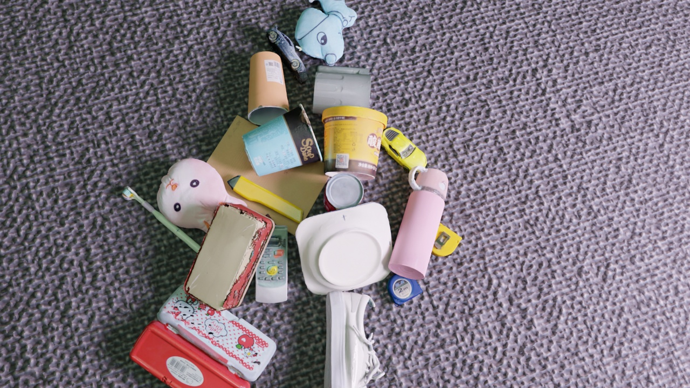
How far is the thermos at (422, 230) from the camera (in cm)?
87.9
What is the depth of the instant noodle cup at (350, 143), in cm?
89.4
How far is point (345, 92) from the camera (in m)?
0.899
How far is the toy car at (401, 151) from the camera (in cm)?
94.1
